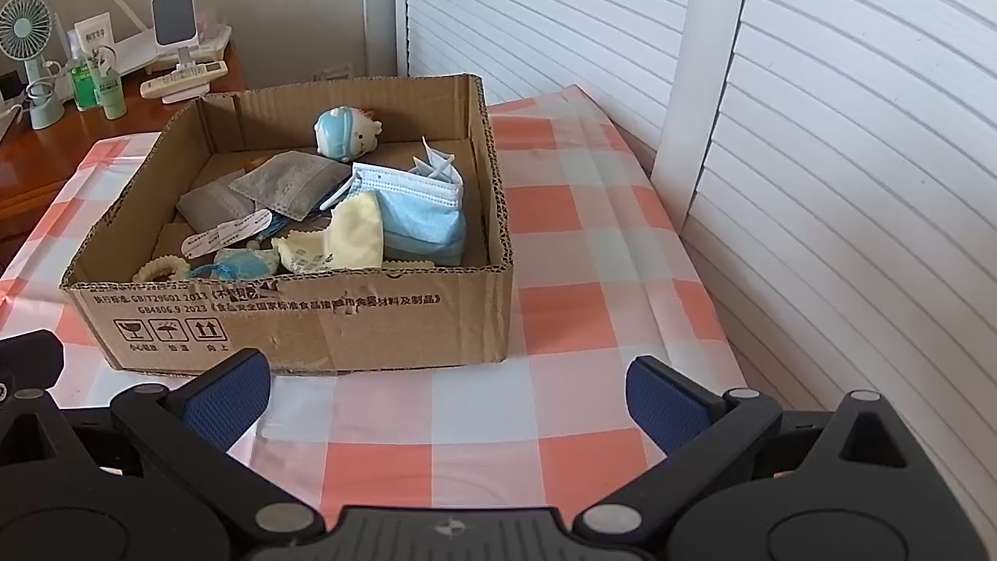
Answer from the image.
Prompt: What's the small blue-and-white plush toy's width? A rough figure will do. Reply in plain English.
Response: The estimated width of the small blue-and-white plush toy is 2 inches.

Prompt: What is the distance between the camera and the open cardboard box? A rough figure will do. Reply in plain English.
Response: The open cardboard box lies at roughly 11 inches from the camera.

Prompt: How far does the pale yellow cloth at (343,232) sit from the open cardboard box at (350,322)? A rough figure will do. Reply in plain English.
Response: The actual distance between the open cardboard box and the pale yellow cloth is close to 3 inches.

